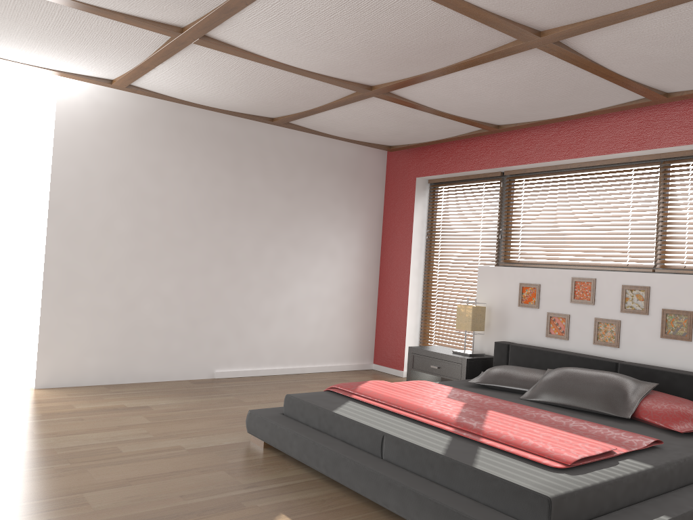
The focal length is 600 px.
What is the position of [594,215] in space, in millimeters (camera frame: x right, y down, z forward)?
(2018, -361, 4884)

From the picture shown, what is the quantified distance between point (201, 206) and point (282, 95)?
4.88 feet

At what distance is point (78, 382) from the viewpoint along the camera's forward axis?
4834 millimetres

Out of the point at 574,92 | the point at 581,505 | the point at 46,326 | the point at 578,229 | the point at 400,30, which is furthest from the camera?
the point at 578,229

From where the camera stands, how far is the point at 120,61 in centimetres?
396

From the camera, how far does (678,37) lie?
2.97 metres

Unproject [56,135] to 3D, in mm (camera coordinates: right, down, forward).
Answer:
(-2267, -971, 4692)

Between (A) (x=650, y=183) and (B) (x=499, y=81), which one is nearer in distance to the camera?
(B) (x=499, y=81)

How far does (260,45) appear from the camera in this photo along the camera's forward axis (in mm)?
3523

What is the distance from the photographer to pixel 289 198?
598 centimetres

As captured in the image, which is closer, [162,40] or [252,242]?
[162,40]

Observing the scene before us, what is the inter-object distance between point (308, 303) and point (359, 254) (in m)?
0.82

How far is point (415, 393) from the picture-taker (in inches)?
143

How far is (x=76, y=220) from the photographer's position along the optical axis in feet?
15.7

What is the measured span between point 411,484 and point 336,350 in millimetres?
3844

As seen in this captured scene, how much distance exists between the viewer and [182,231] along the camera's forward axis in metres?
5.32

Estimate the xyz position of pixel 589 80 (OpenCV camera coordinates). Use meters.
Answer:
(1.52, -1.12, 3.75)

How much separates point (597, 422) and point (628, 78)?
81.7 inches

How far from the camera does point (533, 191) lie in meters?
5.35

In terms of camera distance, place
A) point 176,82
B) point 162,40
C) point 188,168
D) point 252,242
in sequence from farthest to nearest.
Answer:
point 252,242 > point 188,168 > point 176,82 > point 162,40

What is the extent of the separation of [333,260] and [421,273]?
37.5 inches

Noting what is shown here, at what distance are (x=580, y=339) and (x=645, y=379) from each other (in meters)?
0.65

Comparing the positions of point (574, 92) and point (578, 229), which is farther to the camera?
point (578, 229)
